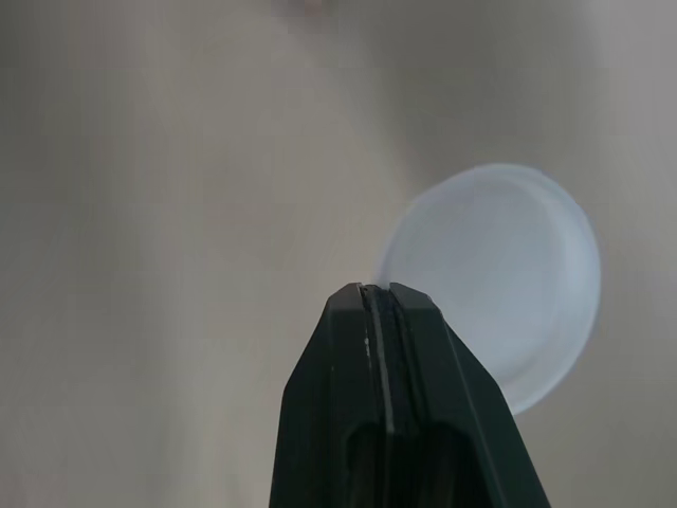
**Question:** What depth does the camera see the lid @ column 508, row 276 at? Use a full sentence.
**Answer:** From where the picture was taken, the lid @ column 508, row 276 is about 12.1 centimeters away.

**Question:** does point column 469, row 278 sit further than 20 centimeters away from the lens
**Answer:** no

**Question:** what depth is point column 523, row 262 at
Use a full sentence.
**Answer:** The scene depth at point column 523, row 262 is 12.1 centimeters.

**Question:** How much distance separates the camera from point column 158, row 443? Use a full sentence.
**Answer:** Measured from the camera, point column 158, row 443 is 14.8 centimeters away.

